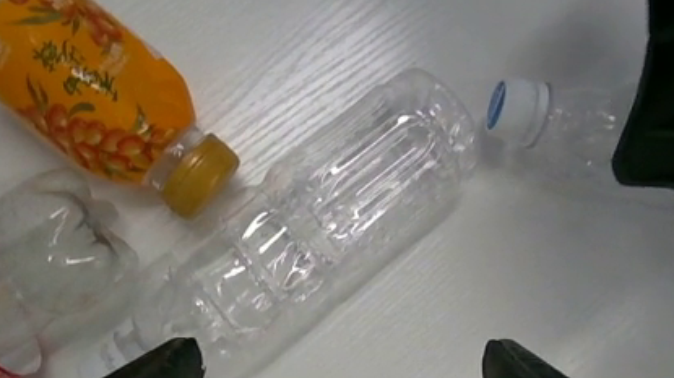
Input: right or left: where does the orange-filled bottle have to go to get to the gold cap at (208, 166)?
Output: Right.
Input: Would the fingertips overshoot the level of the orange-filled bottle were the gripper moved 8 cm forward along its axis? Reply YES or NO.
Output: NO.
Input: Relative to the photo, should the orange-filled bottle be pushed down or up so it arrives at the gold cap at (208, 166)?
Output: Down.
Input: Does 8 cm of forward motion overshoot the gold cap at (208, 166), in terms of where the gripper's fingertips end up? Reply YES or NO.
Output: NO.
